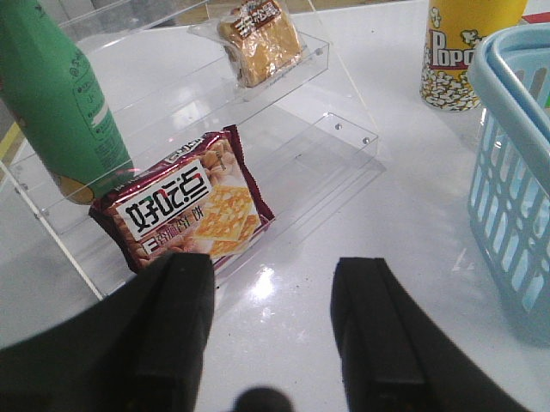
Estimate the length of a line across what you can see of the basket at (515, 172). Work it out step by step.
Actual size ~ 23.8 cm
Edge pixels: (509, 28), (509, 308)
Apparent size = 308 - 28 = 280 px
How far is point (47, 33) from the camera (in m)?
0.29
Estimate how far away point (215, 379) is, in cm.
35.6
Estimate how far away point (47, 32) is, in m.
0.29
